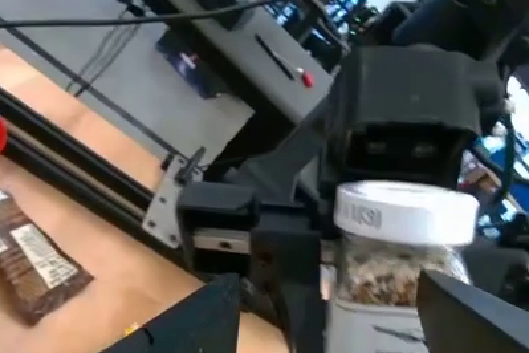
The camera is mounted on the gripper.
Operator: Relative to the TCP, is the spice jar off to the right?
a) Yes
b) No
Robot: a)
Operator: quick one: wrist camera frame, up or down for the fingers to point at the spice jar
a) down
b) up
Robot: b)
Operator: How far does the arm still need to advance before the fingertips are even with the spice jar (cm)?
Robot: 1.6 centimeters
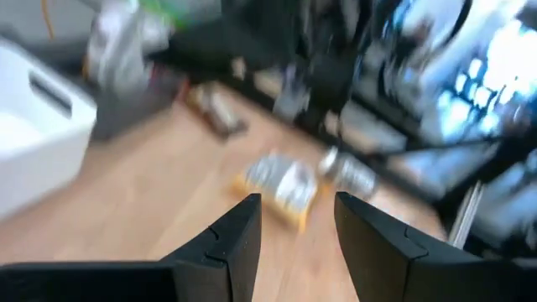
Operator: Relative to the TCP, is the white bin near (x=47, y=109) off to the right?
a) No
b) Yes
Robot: a)
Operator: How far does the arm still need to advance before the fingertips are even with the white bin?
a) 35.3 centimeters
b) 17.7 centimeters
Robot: b)
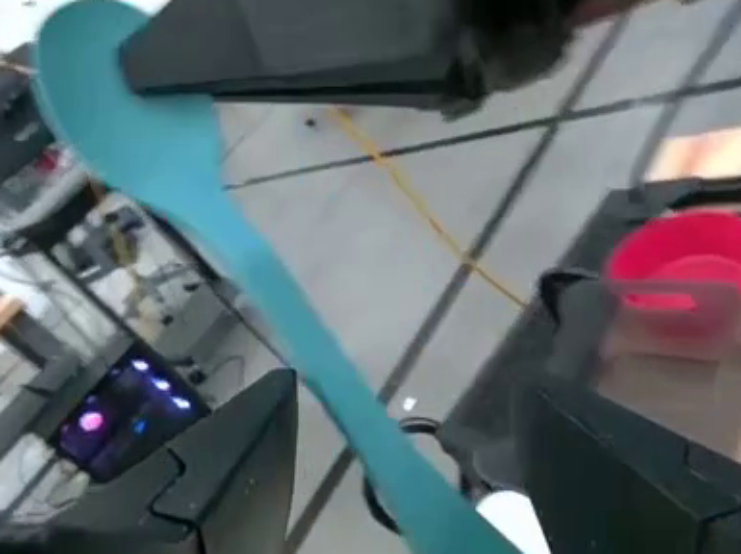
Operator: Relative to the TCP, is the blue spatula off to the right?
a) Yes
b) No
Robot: b)
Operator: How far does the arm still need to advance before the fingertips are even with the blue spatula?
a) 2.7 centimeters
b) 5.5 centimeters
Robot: b)
